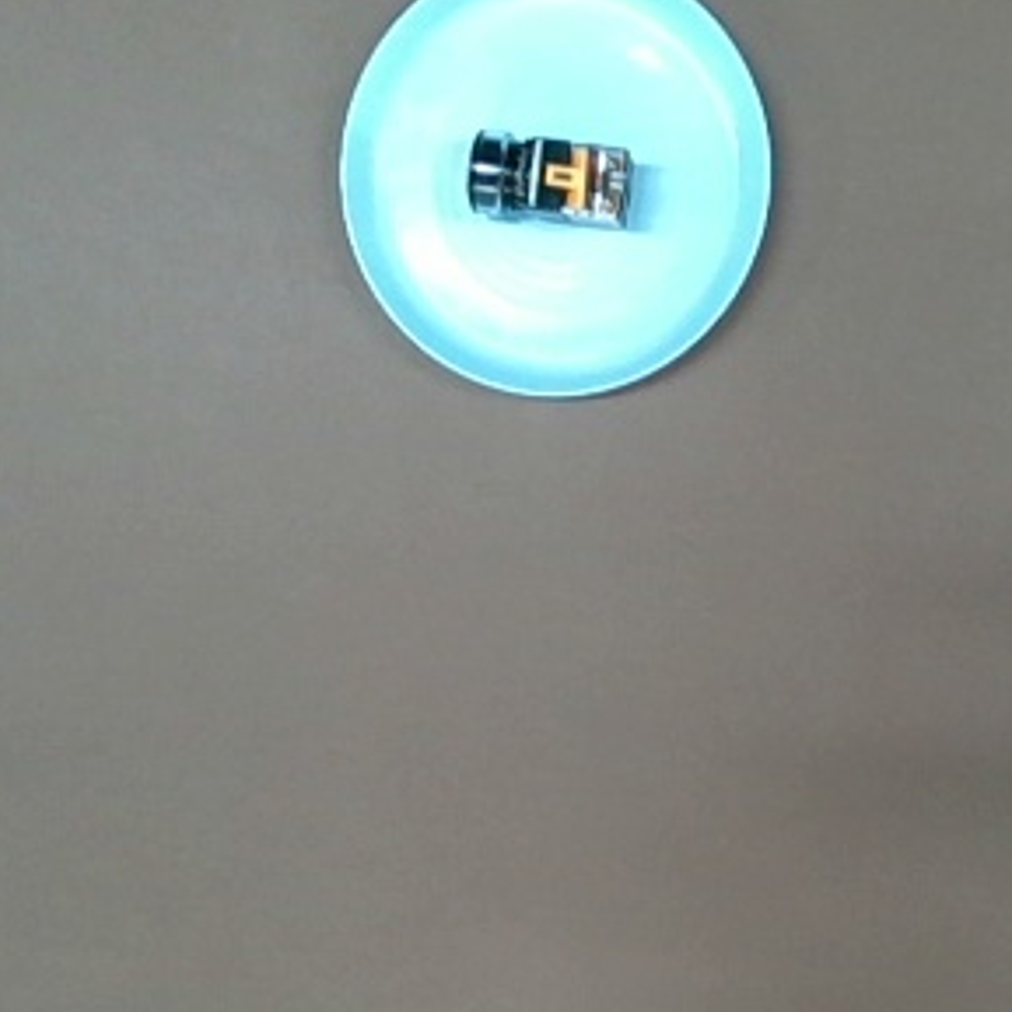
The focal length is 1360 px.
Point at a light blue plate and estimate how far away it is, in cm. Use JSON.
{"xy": [576, 43], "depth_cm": 58.1}
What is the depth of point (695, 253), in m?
0.592
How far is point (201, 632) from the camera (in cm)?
64.4
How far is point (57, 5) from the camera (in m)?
0.597
